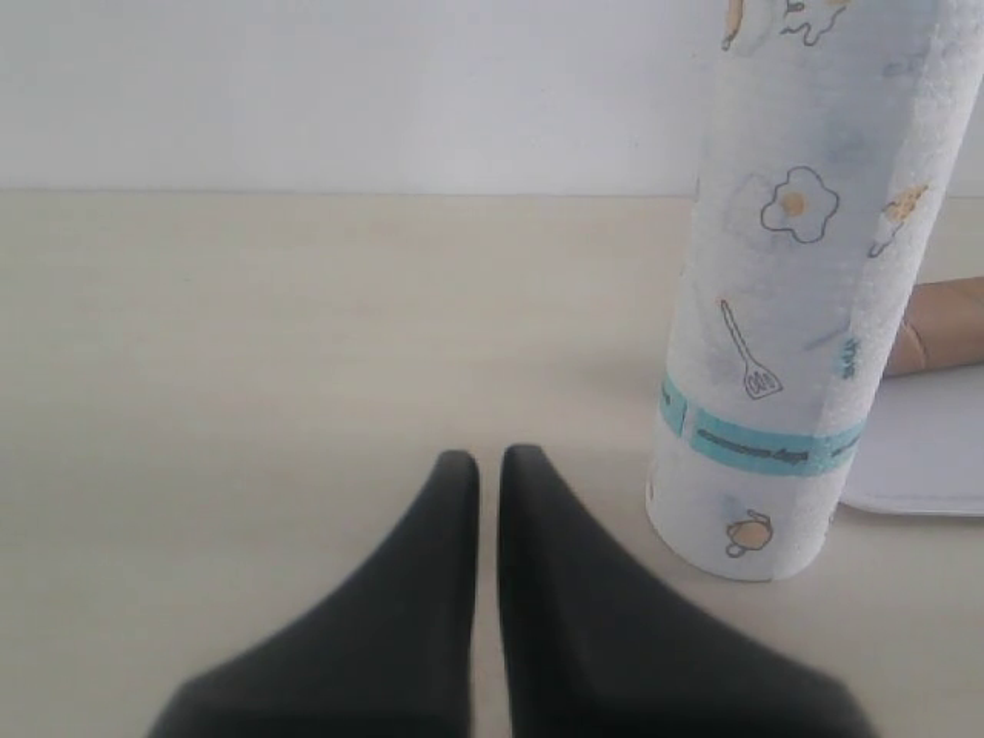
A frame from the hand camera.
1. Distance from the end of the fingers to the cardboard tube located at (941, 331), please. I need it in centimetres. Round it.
41
